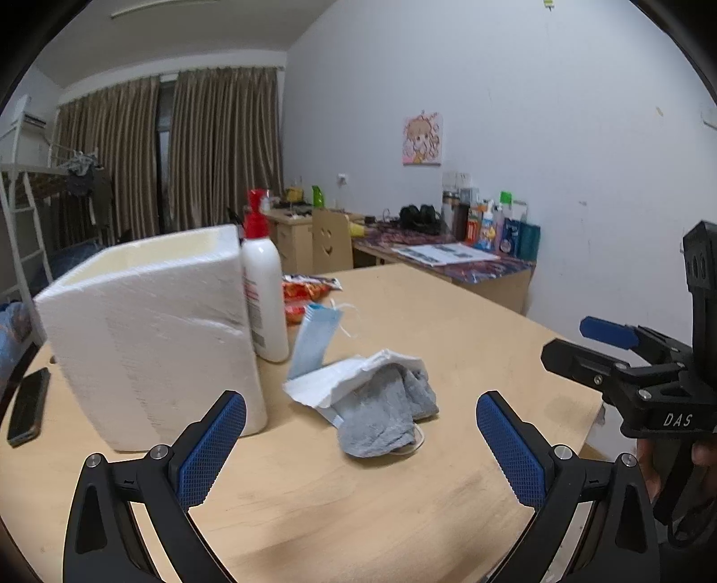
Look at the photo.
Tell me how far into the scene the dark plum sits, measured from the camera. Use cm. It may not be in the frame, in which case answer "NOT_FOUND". NOT_FOUND
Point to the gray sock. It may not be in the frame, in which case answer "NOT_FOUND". (386, 415)
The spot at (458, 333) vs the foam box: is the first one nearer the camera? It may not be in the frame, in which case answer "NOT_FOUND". nope
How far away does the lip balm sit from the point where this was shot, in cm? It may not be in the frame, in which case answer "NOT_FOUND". NOT_FOUND
